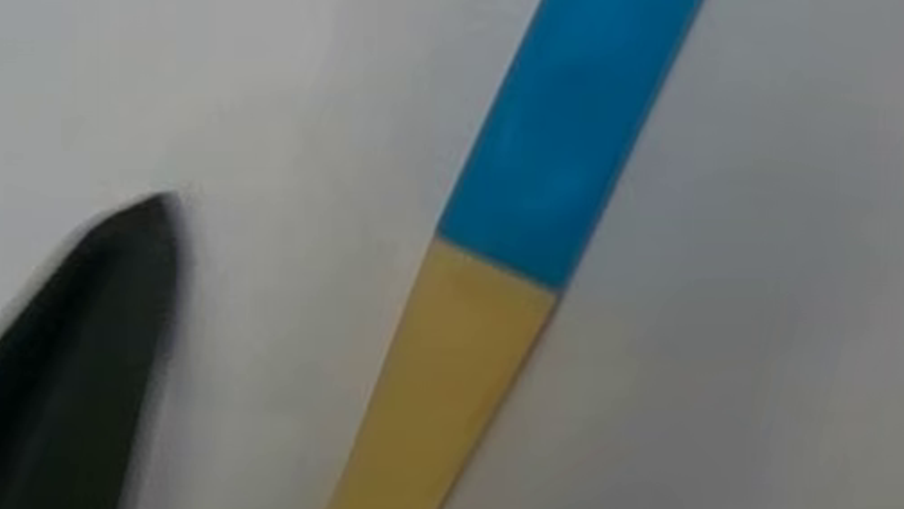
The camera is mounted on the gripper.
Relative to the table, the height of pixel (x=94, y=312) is three centimetres.
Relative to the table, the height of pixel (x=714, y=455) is zero centimetres.
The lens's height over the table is thirteen centimetres.
